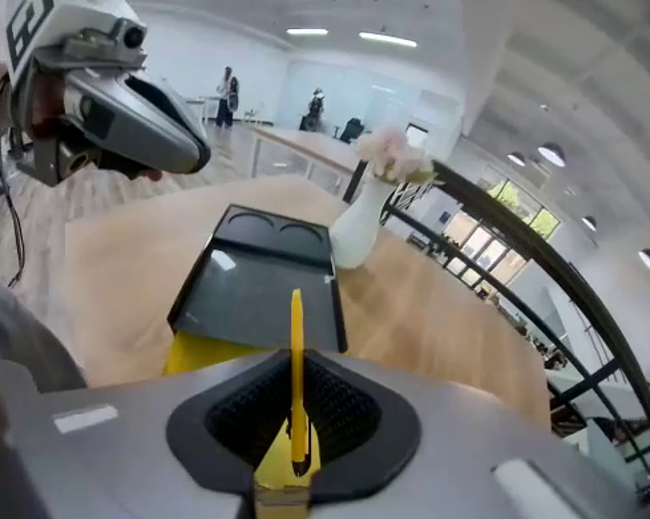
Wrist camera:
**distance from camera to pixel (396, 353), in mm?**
350

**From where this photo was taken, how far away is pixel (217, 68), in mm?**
3419

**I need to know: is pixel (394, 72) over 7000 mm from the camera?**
No.

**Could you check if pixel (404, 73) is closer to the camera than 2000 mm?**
No.

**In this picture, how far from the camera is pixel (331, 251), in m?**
0.353

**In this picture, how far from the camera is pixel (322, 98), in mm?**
3789

